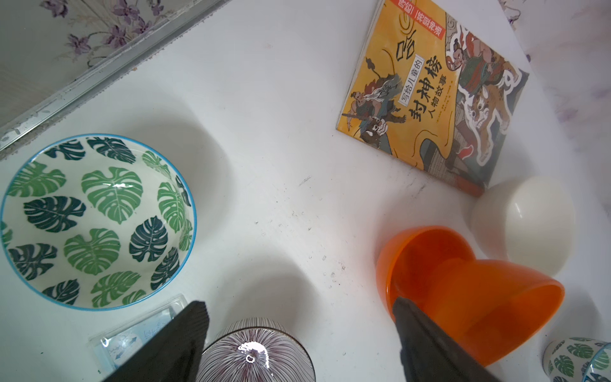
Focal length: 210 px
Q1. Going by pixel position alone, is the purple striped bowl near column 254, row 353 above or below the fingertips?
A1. Below.

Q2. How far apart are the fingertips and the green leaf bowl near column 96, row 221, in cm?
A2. 20.8 centimetres.

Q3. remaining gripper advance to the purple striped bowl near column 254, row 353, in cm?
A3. 6.4 centimetres.

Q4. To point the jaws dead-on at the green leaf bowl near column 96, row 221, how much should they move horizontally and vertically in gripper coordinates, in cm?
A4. Left 18.3 centimetres / down 2.3 centimetres.

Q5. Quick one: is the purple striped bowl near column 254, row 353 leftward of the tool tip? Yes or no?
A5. Yes.

